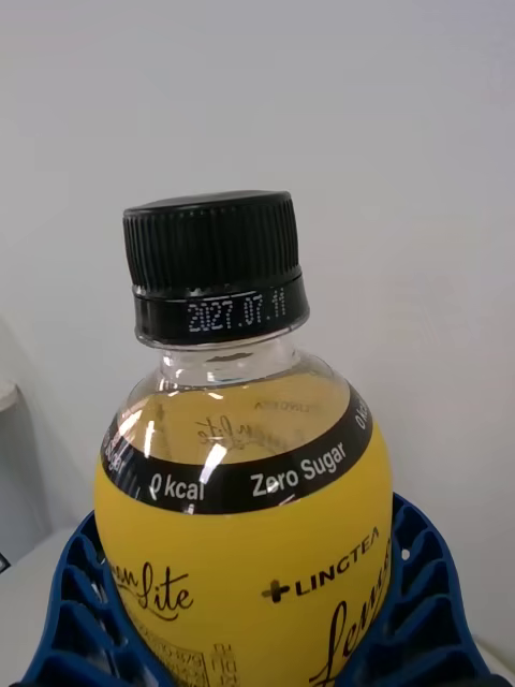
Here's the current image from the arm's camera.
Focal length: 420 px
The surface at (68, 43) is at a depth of 28 cm.
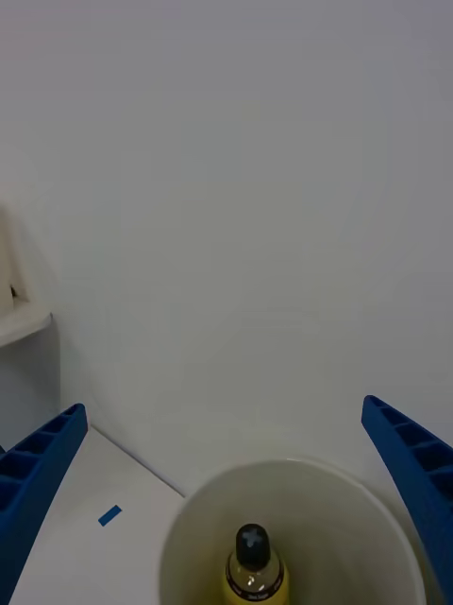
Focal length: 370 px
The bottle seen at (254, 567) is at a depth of 31 cm.
